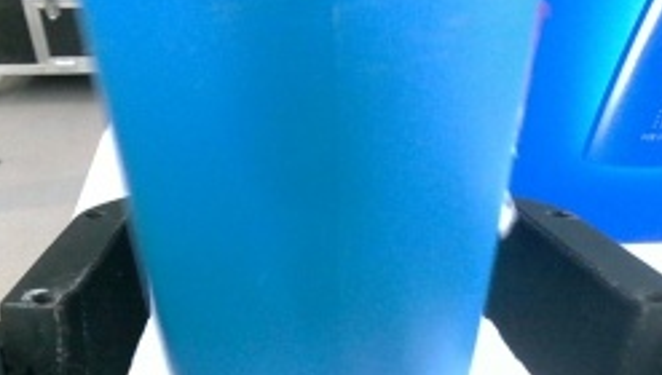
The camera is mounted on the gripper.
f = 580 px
(1) Could you estimate how far the point at (515,167) is from the camera?
Solution: ~25.2 cm
(2) How far away does the point at (628,226) sit from the point where this was shot?
Solution: ~27.9 cm
(3) please estimate depth for the point at (607,137)
Solution: ~24.9 cm
